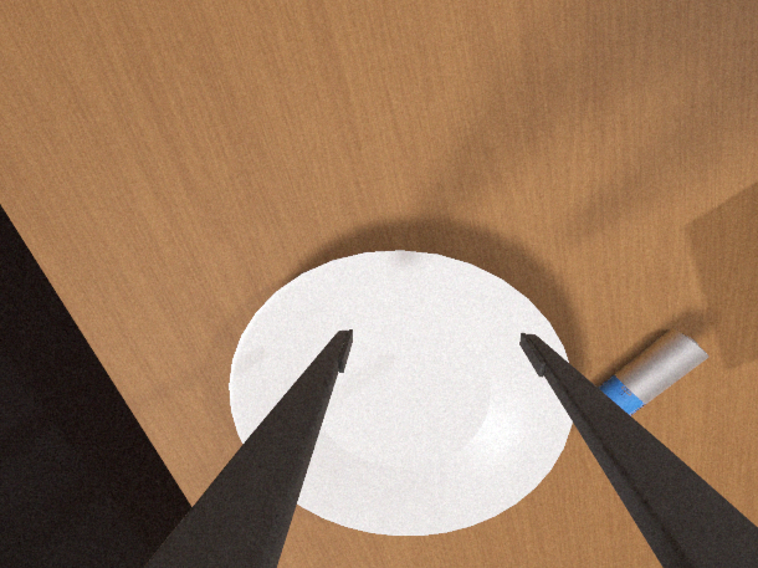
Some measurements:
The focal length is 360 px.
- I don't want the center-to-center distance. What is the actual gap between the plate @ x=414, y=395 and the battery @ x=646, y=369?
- Approximately 0.9 cm
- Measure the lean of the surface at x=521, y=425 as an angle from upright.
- Approximately 65 deg
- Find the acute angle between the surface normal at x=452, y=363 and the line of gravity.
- Approximately 0 deg
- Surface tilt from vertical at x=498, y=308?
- Approximately 65 deg
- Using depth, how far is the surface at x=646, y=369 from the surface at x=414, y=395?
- Approximately 12.8 cm
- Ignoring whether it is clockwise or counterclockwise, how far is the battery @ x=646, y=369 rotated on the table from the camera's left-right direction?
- Approximately 52 deg
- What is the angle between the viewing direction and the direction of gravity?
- Approximately 20 deg
